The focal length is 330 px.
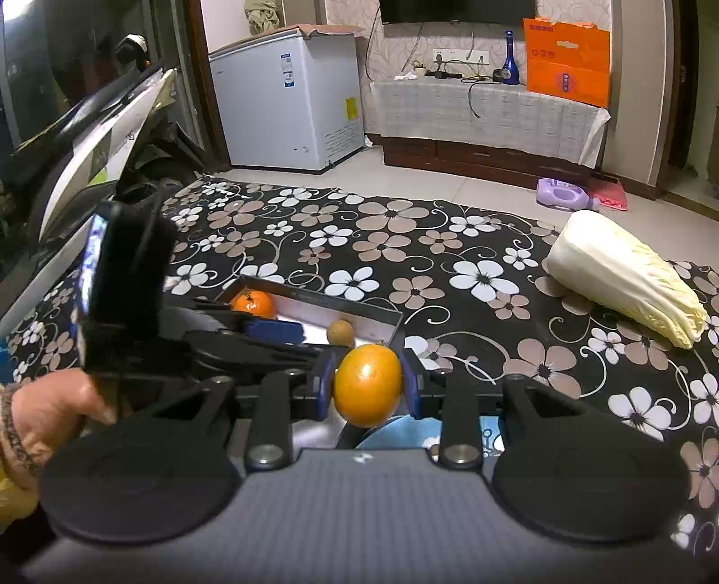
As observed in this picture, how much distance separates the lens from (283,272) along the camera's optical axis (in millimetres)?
397

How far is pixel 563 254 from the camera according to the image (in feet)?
0.954

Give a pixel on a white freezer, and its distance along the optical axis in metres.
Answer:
[288, 99], 1.656 metres

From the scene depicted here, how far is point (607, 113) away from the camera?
42.33 inches

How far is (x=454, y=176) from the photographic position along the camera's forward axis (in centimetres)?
172.2

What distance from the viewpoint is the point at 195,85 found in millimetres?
1833

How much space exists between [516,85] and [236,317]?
1.860m

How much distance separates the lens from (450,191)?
5.189ft

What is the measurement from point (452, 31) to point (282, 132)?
1.209 meters

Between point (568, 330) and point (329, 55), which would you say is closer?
point (568, 330)

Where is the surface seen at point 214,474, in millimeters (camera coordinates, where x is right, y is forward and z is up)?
(-26, 47, -35)

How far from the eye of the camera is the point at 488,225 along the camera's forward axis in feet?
1.430

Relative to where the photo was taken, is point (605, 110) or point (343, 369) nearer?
point (343, 369)

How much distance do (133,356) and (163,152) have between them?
1.485 meters

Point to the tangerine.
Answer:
[254,303]

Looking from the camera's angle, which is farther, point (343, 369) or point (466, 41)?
point (466, 41)

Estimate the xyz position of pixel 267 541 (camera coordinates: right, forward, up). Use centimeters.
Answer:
(-1.4, 3.5, -3.8)

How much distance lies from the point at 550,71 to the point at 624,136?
2.285 ft

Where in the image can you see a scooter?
[90,135]

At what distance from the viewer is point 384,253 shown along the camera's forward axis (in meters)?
0.409

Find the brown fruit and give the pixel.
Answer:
[340, 333]
